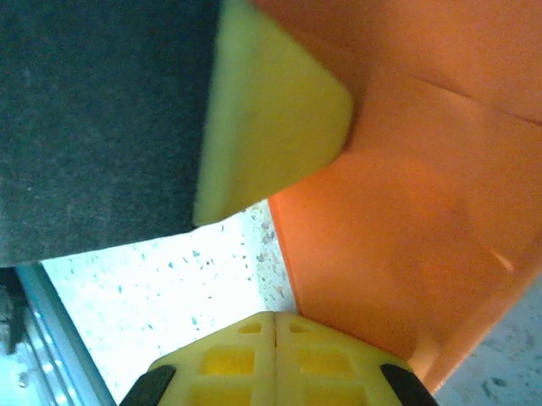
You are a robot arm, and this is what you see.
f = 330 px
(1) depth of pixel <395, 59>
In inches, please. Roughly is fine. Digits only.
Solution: 3
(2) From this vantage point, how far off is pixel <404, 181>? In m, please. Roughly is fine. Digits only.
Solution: 0.07
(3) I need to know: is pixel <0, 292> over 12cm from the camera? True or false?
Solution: true
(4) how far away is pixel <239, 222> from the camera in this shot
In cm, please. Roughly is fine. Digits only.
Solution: 10
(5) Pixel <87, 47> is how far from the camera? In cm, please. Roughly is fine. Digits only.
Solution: 4
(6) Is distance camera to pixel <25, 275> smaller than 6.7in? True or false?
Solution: false
